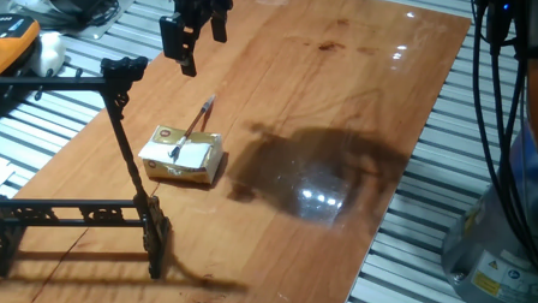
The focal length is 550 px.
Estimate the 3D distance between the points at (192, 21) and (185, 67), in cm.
6.8
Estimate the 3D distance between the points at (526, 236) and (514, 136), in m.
0.125
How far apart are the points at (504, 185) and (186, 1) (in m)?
0.469
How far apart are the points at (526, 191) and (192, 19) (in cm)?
48.3
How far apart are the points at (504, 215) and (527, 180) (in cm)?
5.0
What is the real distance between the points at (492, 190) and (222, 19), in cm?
45.6
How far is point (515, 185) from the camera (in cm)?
67.3
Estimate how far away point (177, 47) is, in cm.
74.0
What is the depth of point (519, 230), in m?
0.670
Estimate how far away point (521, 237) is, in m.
0.673
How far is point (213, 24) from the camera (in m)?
0.842
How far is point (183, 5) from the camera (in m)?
0.730
